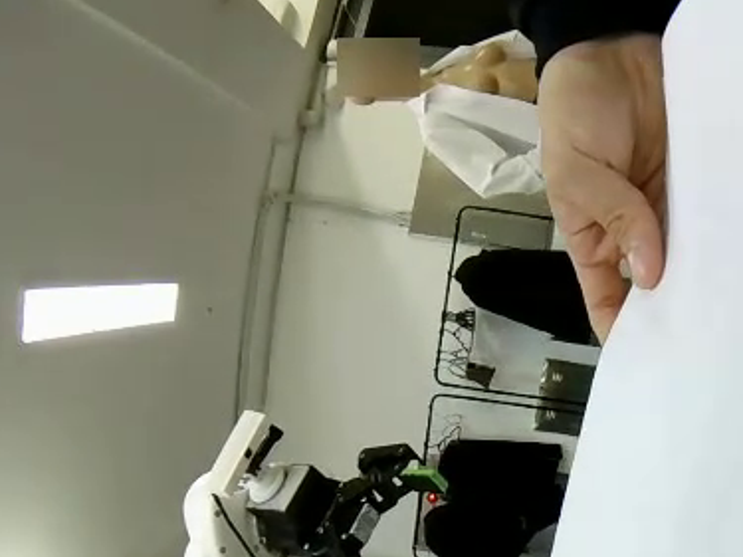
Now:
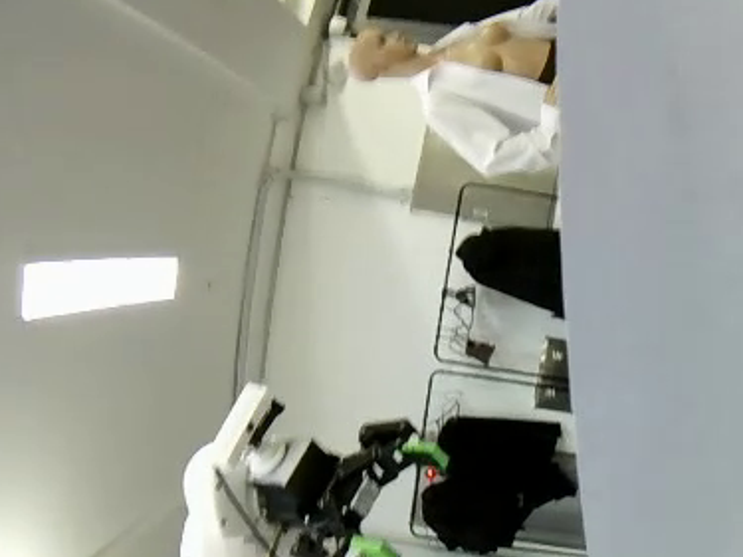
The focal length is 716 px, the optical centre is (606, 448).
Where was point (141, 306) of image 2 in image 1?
[141, 329]
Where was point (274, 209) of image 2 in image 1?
[273, 234]
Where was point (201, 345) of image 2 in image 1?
[201, 371]
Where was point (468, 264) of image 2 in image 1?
[467, 287]
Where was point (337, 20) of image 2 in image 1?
[335, 43]
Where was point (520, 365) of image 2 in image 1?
[520, 388]
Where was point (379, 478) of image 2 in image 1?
[378, 504]
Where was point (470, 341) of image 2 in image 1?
[470, 364]
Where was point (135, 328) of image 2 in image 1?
[135, 353]
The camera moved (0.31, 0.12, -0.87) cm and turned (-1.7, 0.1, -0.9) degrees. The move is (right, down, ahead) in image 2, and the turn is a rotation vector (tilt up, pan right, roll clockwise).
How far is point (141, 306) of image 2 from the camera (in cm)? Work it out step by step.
Same point in image 1: (141, 329)
Lens distortion: too large to triangulate
Estimated depth ~ 253.7 cm
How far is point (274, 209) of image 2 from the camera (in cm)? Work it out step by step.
Same point in image 1: (273, 234)
Lens distortion: too large to triangulate
Estimated depth ~ 375.2 cm
